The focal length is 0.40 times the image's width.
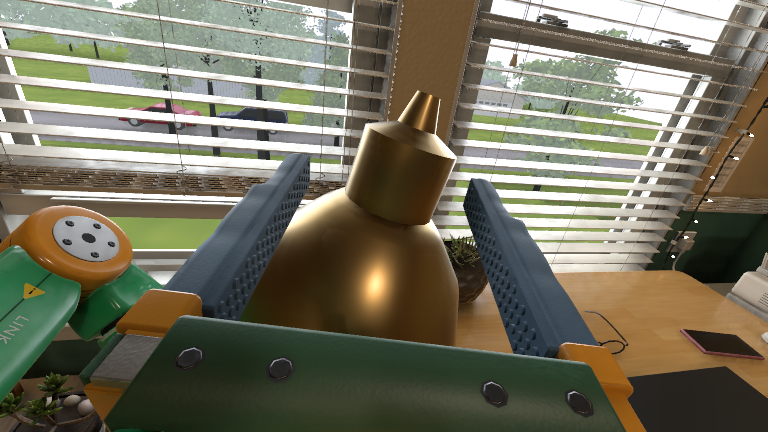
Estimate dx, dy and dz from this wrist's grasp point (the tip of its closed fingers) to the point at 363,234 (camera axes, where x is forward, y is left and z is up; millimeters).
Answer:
(6, 14, -28)

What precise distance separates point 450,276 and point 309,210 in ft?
0.315

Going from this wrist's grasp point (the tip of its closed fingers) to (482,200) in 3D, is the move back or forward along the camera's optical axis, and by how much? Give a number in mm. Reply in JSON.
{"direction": "back", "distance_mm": 24}

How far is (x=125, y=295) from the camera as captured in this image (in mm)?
261

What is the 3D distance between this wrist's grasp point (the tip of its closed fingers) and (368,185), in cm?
1.6

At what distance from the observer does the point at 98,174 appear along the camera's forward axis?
2.188 ft

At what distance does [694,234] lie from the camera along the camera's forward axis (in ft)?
3.742

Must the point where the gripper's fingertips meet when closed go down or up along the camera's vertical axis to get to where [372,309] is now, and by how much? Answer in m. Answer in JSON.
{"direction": "down", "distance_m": 0.064}

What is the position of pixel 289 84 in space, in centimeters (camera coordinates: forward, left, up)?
(68.5, 20.0, 27.8)

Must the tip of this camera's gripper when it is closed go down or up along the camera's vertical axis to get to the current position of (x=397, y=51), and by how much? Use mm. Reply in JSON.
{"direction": "up", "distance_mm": 333}

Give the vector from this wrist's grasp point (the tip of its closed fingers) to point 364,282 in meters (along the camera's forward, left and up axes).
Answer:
(-0.003, 0.013, -0.052)

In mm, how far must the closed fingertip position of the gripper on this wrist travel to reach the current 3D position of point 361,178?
22

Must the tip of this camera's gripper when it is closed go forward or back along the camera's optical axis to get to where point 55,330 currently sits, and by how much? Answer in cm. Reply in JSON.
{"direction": "forward", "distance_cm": 4.1}

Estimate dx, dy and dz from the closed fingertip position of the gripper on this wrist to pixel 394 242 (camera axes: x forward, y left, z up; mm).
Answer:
(8, -3, -32)

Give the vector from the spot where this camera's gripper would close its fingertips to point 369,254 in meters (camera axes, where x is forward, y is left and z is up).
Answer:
(0.002, 0.010, -0.038)

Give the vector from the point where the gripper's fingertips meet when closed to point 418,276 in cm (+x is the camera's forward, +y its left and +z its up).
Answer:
(0.9, -1.6, -5.1)

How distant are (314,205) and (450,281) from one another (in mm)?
96

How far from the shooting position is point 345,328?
15.9cm

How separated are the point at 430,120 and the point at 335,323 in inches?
4.69

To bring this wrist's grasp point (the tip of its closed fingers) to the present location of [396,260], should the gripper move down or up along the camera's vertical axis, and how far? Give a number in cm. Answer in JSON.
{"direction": "down", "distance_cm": 4.2}
